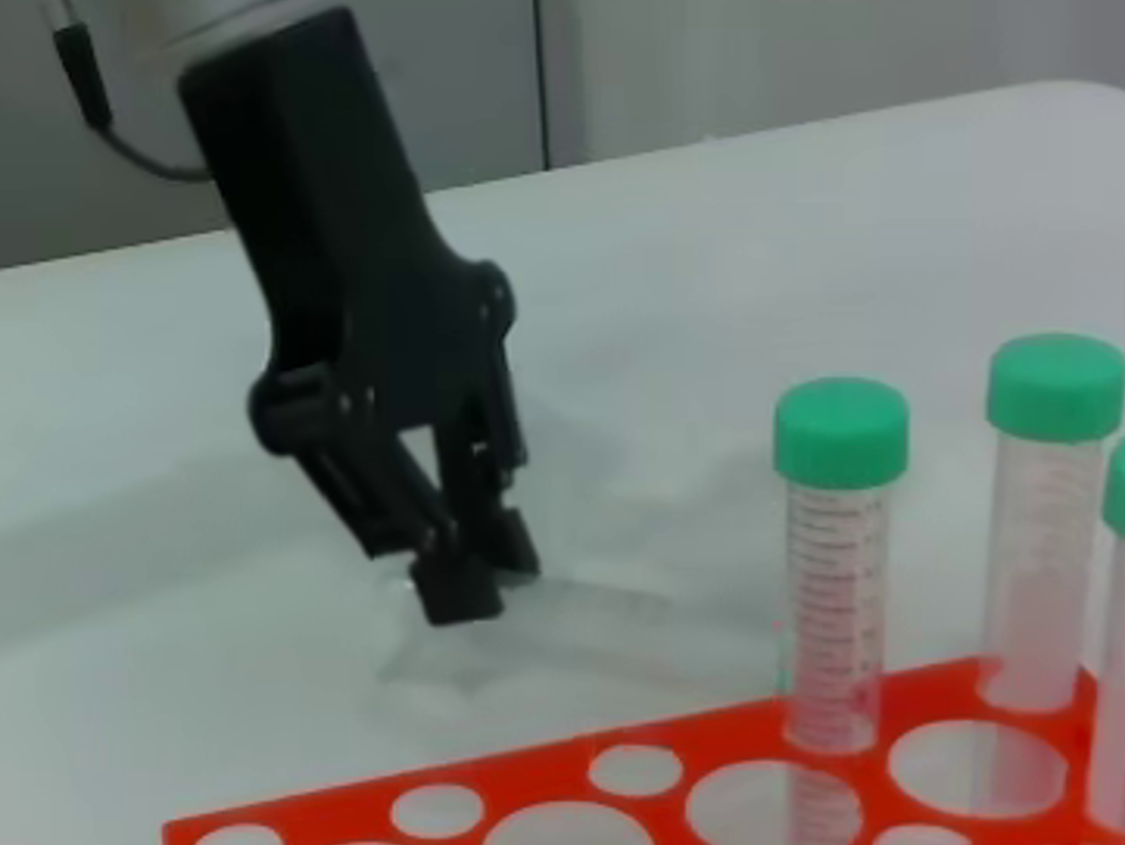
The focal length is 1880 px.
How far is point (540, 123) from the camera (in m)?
1.903
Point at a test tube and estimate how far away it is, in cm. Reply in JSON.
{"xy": [839, 428], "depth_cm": 29.0}
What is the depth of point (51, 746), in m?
0.480
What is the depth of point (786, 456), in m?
0.298
